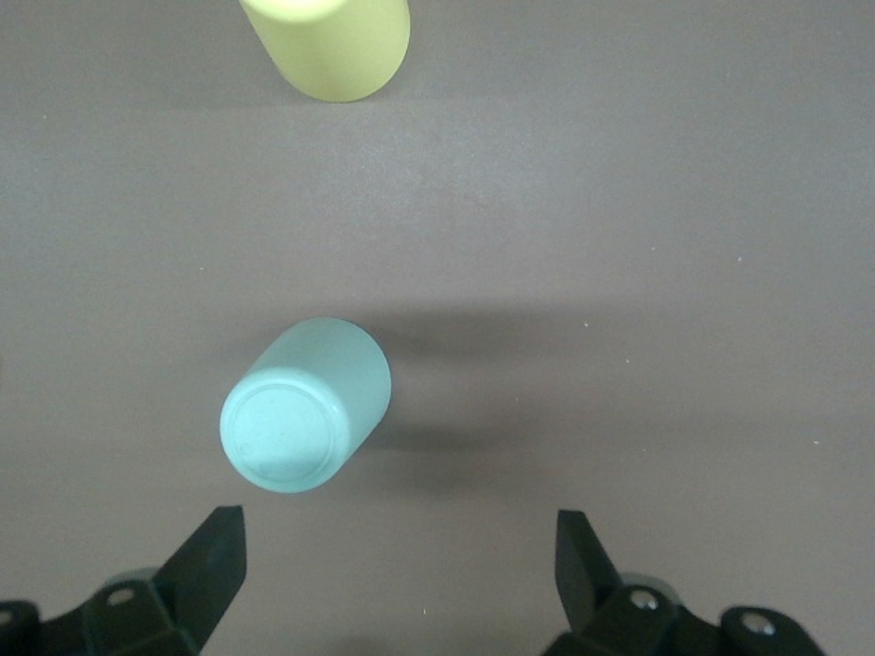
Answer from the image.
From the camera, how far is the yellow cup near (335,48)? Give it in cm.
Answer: Roughly 22.5 centimeters from the viewpoint.
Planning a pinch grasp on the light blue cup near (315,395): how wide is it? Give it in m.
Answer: Something like 0.058 meters.
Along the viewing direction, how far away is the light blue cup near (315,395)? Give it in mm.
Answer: The light blue cup near (315,395) sits about 218 millimeters away.
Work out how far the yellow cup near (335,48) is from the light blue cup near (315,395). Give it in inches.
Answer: Just about 5.8 inches.
